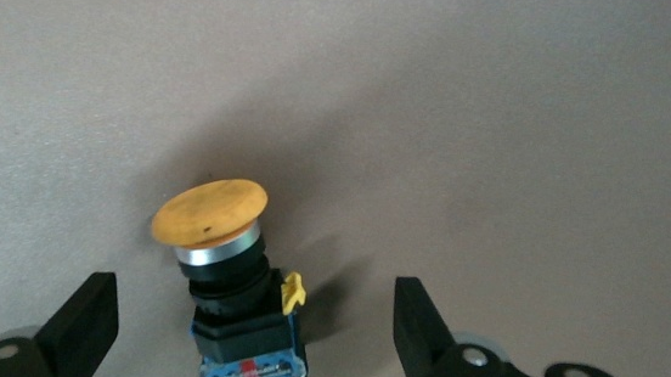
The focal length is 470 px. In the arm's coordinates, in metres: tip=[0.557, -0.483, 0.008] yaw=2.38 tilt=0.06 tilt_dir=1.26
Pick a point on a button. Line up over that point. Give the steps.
Button: at (236, 315)
Spot straight below the gripper: (256, 303)
Gap right in the picture ≈ -0.006 m
Gap up in the picture ≈ 0.001 m
Picture right, in the arm's axes = (cos(yaw), sin(yaw)) = (cos(2.38), sin(2.38)) = (-0.724, 0.690)
Picture up, in the arm's axes = (-sin(yaw), cos(yaw)) = (-0.690, -0.724)
Move = gap right · picture right + gap up · picture up = -0.006 · (-0.724, 0.690) + 0.001 · (-0.690, -0.724) = (0.004, -0.005) m
New position = tip + move = (0.557, -0.483) + (0.004, -0.005) = (0.561, -0.488) m
Length of the move = √(0.004² + (-0.005)²) = 0.006 m
Lined up to begin with (within 0.02 m)? 0.006 < 0.02, so yes
